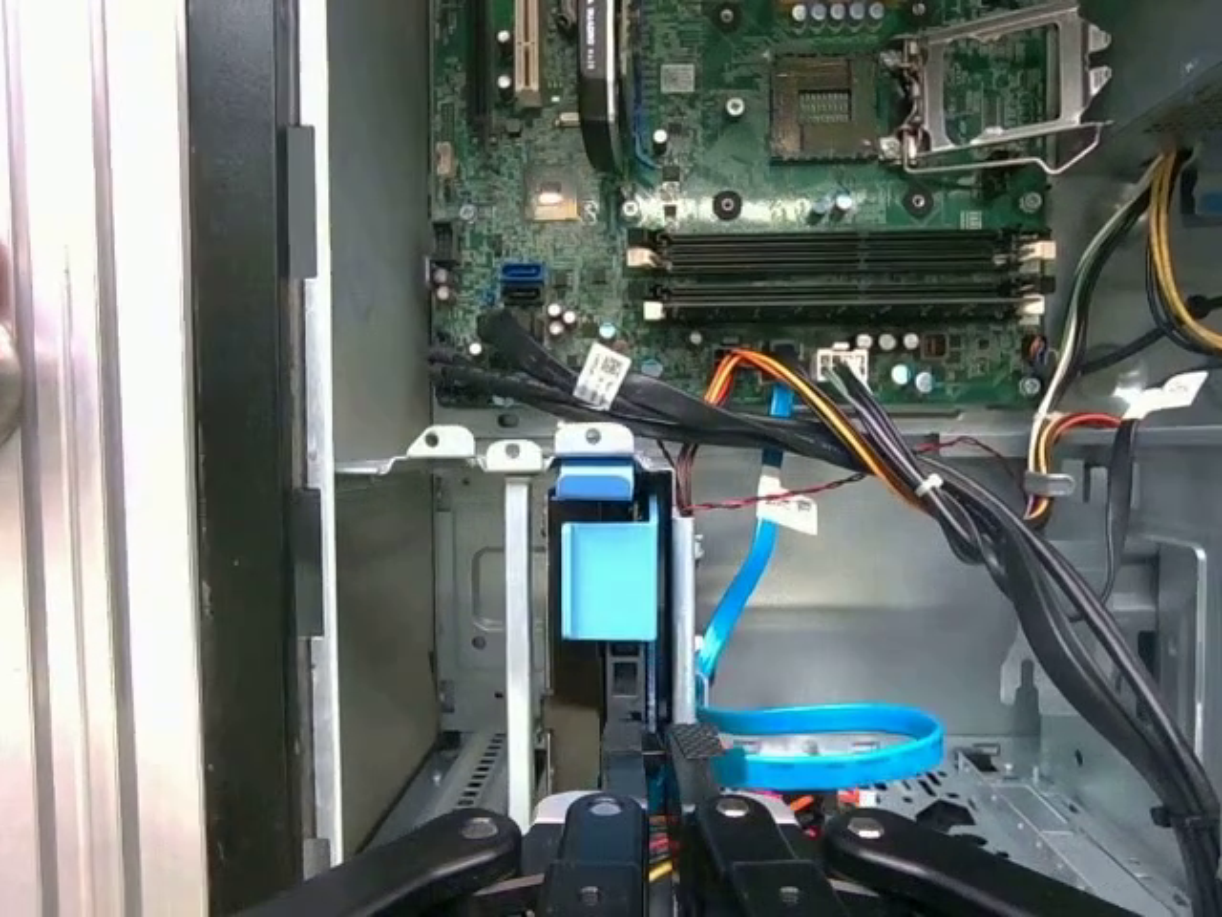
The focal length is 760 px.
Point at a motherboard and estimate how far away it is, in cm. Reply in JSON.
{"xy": [673, 180], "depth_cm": 30.2}
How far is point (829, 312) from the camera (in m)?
0.283
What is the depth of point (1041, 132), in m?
0.272
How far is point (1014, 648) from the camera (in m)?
0.259
